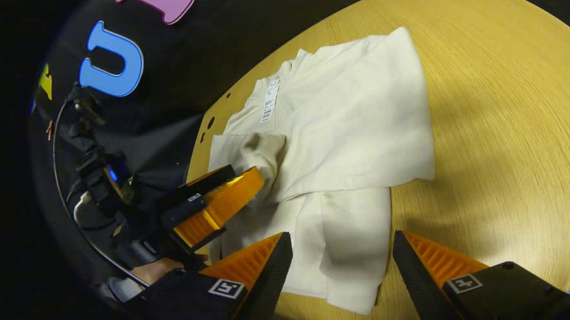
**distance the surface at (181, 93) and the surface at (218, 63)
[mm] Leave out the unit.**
223

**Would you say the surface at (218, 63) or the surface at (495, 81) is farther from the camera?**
surface at (218, 63)

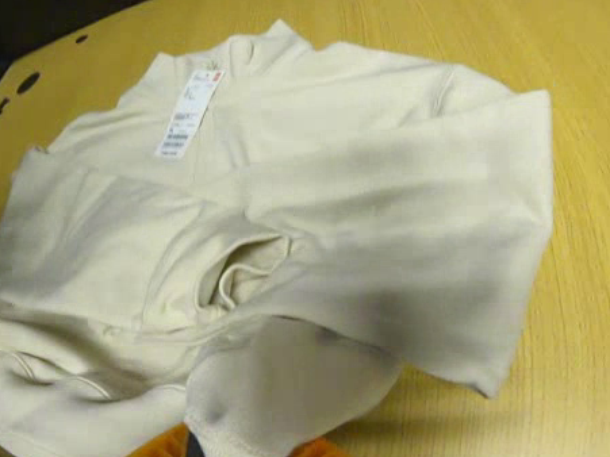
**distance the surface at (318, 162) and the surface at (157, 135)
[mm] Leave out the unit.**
188

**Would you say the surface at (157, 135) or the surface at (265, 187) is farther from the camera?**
surface at (157, 135)

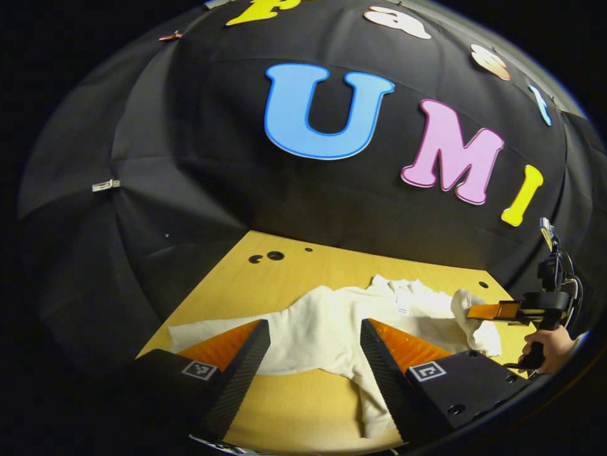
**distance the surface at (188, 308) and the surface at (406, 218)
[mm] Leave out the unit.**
674

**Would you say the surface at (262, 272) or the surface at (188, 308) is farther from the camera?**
surface at (262, 272)

